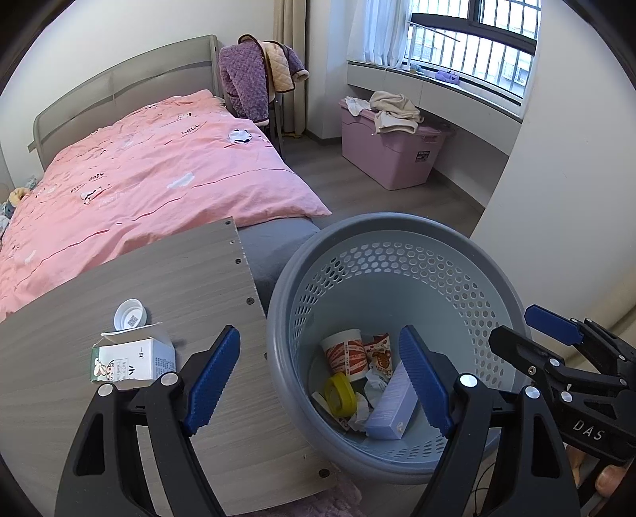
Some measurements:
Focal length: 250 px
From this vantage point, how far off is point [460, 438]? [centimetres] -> 4.6
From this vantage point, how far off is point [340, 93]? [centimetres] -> 156.1
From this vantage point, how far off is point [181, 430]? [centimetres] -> 5.1
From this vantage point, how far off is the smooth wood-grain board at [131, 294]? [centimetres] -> 21.8
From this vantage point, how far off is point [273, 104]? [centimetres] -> 132.6
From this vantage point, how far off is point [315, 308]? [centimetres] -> 28.9
